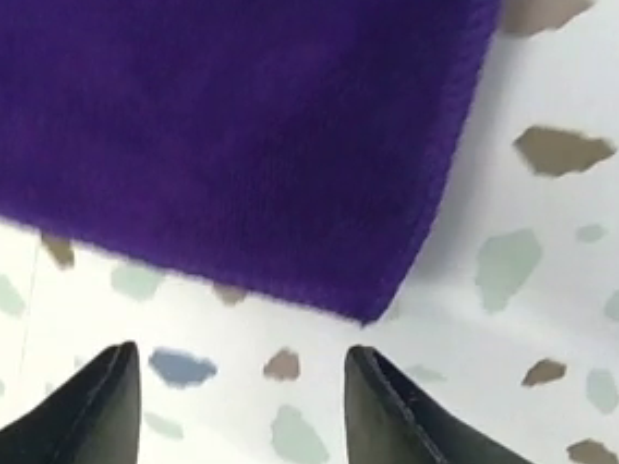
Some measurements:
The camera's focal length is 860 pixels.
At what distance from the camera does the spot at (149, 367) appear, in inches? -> Around 9.3 in.
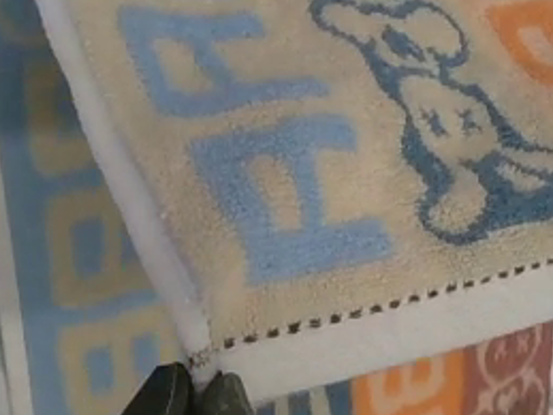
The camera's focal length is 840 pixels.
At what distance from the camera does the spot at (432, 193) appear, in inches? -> Around 7.4 in.
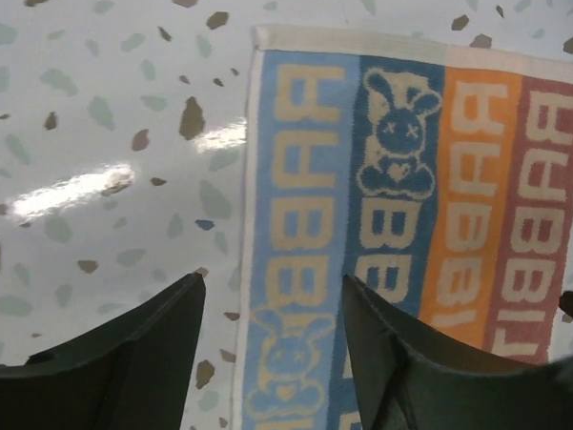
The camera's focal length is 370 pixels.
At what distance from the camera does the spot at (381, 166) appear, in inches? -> Around 9.7 in.
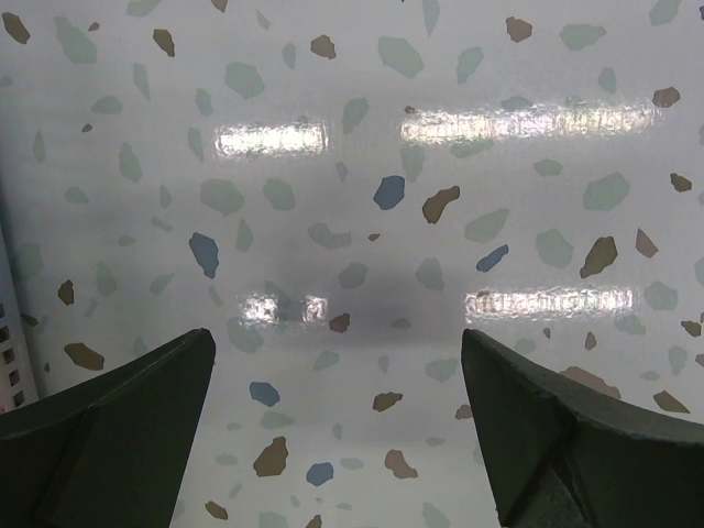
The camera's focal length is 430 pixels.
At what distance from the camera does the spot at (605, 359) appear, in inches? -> Around 7.7 in.
